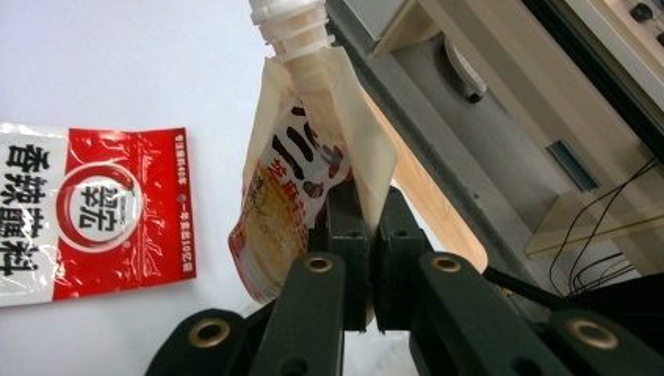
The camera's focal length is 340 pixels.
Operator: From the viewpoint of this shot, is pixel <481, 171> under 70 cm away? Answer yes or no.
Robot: No
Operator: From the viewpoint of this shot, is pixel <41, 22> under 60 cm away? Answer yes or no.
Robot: Yes
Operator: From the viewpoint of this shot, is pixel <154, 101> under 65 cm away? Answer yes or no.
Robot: Yes
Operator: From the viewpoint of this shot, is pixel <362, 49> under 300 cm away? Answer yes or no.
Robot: Yes
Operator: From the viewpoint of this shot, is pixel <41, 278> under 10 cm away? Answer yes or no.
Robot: No
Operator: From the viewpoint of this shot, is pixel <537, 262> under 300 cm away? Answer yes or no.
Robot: Yes
